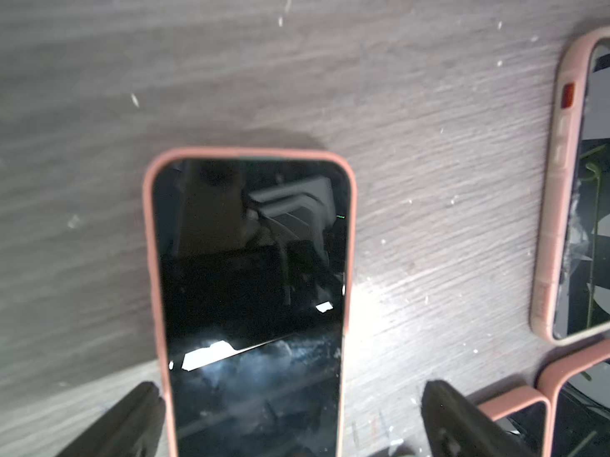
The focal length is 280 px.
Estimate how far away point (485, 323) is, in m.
0.151
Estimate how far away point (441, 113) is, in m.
0.114
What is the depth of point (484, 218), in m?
0.134
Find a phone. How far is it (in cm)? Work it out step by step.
Location: (252, 303)
Edges: (154, 323), (349, 323)
Apparent span = 349 - 154 = 195 px
Real span: about 7.6 cm
Distance from the camera = focal length * real span / apparent span = 280 * 7.6 / 195 = 10.9 cm
